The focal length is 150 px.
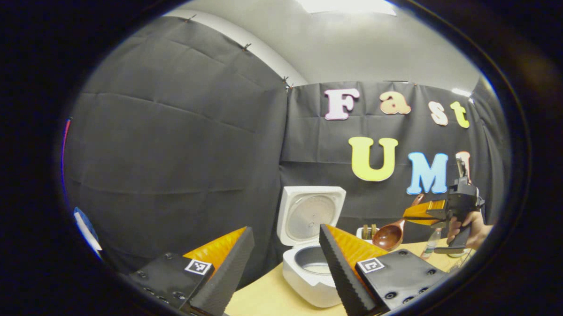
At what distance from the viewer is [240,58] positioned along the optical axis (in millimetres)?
858

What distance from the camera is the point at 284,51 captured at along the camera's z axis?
7.413 ft

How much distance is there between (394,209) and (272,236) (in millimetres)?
974

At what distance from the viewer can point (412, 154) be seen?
0.731 meters

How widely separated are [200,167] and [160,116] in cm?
34.9

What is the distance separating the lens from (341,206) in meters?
0.547

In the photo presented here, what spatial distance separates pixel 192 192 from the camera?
2.058 feet

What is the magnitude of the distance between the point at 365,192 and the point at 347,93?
934mm

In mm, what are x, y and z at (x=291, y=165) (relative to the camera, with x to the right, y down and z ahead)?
(83, 66, 1195)

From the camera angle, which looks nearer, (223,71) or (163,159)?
(163,159)

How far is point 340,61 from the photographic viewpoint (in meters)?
2.161

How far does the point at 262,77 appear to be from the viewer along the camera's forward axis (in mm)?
1101

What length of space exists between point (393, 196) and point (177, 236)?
128.6 centimetres

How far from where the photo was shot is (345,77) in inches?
101.66

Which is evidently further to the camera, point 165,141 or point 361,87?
point 361,87

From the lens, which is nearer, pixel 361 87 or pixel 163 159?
pixel 163 159

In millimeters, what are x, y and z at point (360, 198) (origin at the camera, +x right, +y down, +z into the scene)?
(529, 302, 873)

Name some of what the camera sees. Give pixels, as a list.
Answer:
- brown wooden spoon [389,235]
- white rice cooker [311,277]
